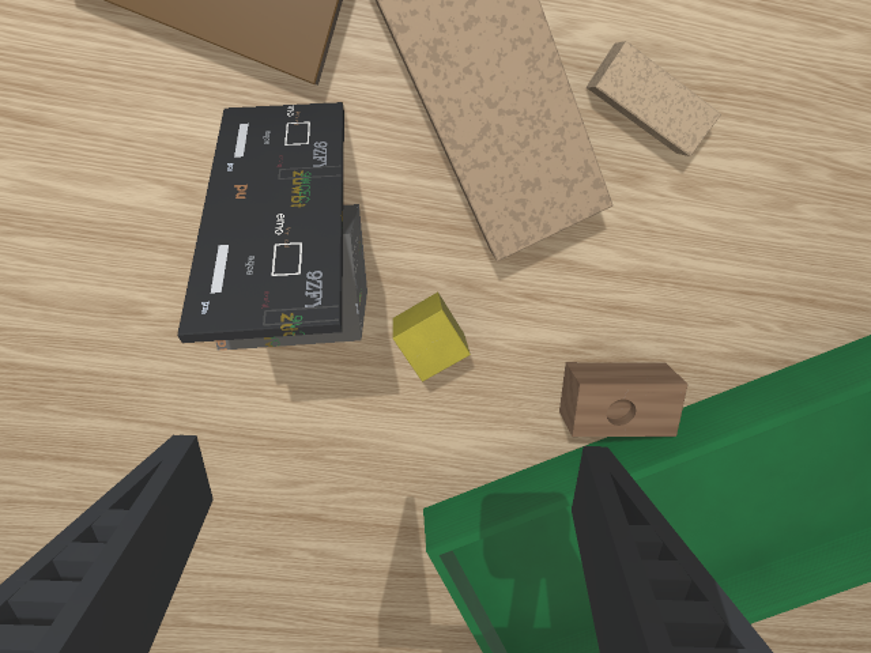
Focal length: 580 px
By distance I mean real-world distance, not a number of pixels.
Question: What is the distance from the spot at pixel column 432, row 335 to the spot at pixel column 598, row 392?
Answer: 113 mm

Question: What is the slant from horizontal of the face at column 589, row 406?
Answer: 0°

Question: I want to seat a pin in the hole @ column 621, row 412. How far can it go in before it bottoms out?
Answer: 8 mm

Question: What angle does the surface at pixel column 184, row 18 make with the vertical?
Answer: 90°

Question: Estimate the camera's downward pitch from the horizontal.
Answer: 68°

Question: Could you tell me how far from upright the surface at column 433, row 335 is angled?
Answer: 90°

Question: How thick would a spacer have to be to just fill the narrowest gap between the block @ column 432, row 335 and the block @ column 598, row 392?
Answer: 73 mm

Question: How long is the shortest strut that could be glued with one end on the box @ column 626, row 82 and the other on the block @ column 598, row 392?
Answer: 138 mm

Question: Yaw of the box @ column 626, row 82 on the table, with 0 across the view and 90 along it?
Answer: 32°

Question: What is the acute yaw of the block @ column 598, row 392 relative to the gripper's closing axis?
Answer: 1°

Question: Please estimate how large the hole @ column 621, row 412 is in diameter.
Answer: 19 mm

